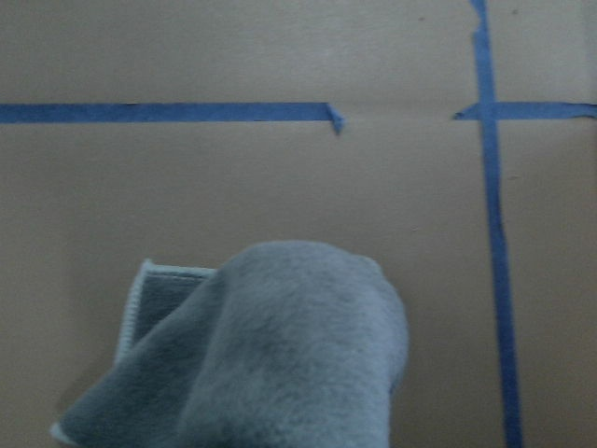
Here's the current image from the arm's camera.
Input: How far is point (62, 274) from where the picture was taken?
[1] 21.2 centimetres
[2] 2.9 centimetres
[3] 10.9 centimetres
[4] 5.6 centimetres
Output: [1] 21.2 centimetres
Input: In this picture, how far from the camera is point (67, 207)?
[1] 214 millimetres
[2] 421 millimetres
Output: [1] 214 millimetres
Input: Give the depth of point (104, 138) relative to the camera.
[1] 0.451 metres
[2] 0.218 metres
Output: [2] 0.218 metres
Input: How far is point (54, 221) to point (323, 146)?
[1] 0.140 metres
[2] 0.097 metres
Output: [1] 0.140 metres
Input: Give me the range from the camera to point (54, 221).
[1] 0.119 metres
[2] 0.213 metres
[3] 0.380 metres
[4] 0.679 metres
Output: [2] 0.213 metres
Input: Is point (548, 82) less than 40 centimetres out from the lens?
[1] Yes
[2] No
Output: [1] Yes
